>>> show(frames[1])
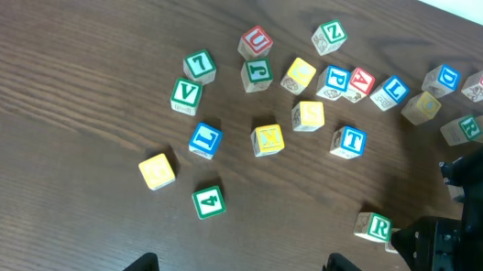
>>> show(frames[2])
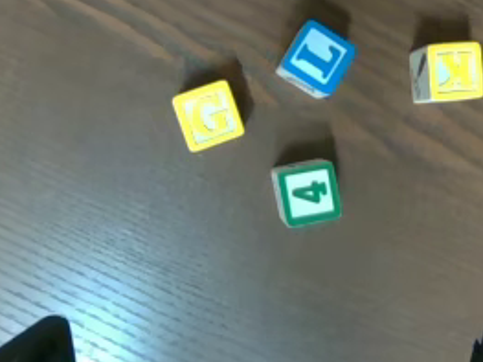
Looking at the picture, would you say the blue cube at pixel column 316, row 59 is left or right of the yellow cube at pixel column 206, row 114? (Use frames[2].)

right

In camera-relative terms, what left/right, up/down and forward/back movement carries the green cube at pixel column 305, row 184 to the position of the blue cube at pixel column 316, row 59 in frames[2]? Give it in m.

right by 0.006, up by 0.065, back by 0.000

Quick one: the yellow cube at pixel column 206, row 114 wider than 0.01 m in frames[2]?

yes

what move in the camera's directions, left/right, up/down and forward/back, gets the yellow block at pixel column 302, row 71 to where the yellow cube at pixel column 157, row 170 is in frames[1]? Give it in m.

left by 0.167, down by 0.123, back by 0.048

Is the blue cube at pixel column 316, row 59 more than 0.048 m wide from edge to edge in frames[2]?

no

